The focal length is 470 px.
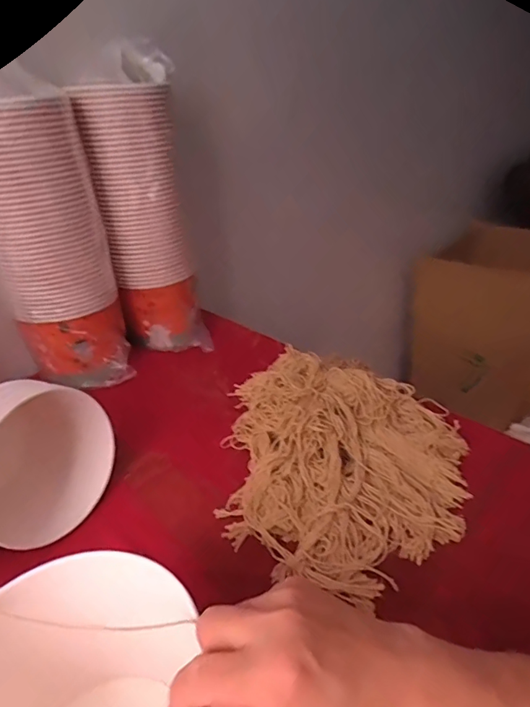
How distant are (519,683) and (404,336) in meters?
1.466

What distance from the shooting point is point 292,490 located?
51.5cm

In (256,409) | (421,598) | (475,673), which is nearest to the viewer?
(475,673)

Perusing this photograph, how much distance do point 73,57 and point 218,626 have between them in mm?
879

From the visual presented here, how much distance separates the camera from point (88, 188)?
0.700 meters

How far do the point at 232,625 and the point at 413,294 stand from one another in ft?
4.499

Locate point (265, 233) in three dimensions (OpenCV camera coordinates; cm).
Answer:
(0.1, -41.4, 162.4)

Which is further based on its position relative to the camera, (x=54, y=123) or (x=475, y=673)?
(x=54, y=123)

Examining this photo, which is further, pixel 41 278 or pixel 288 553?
pixel 41 278

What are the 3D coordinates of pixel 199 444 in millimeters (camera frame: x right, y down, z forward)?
(-90, 124, 641)

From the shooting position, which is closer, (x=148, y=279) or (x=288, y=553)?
(x=288, y=553)

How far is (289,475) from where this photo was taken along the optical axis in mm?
527

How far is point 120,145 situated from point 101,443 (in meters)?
0.454

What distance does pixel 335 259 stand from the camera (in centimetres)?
156.1

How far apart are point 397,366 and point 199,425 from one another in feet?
4.164

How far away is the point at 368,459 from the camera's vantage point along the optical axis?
54.6 cm

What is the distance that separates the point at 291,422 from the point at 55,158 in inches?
18.89

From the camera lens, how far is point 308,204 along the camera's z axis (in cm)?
145.8

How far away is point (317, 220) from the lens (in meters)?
1.458

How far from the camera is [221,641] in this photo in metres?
0.255

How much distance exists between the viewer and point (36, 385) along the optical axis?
19.55 inches

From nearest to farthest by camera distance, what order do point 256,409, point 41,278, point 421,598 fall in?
point 421,598, point 256,409, point 41,278

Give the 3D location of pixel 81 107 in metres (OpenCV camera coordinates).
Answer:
(-0.269, -0.361, 0.693)
